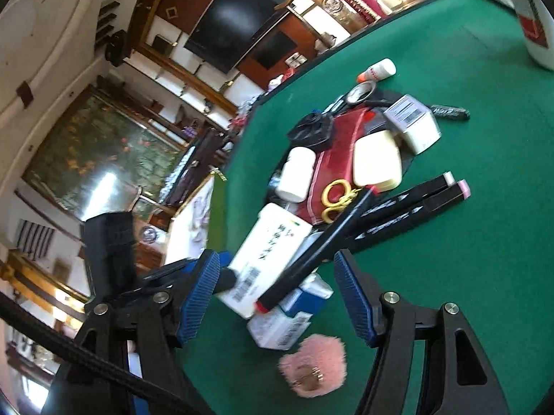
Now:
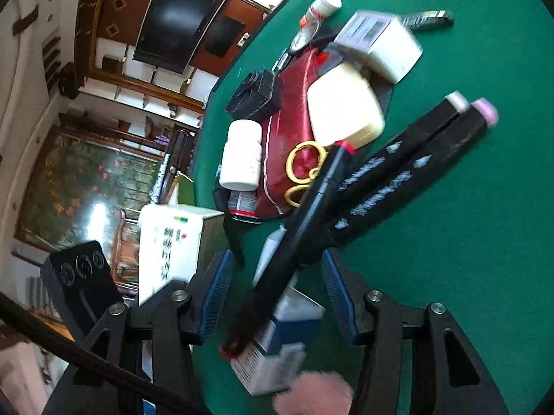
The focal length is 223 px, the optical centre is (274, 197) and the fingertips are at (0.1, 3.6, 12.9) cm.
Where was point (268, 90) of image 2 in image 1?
[326, 131]
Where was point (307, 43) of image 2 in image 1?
[361, 100]
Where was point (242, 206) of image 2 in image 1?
[288, 210]
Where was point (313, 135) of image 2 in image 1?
[353, 176]
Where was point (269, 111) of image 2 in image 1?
[323, 148]
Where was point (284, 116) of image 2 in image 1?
[333, 155]
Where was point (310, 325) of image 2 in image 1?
[319, 301]
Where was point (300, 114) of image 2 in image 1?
[346, 158]
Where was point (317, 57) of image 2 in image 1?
[366, 114]
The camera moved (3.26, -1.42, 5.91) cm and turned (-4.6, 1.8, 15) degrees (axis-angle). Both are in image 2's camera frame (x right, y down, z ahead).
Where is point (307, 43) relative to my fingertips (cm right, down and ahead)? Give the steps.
Same point in image 1: (361, 100)
Lens distortion: too large to triangulate
Estimated depth ≈ 19.3 cm
Right of the camera ≈ 3.6 cm
Down from the camera ≈ -16.4 cm
From the fingertips = (right, down, depth) - fingertips = (3.6, -16.4, 19.3) - (0.1, 3.6, 12.9) = (3.5, -20.0, 6.4) cm
Would the fingertips close on that exact spot? no
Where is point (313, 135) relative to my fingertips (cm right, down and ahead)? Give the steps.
Same point in image 1: (353, 176)
Lens distortion: too large to triangulate
Estimated depth ≈ 13.5 cm
Right of the camera ≈ 2.5 cm
Down from the camera ≈ -3.9 cm
From the fingertips = (right, down, depth) - fingertips = (2.5, -3.9, 13.5) - (0.1, 3.6, 12.9) = (2.4, -7.5, 0.6) cm
Would the fingertips close on that exact spot? no
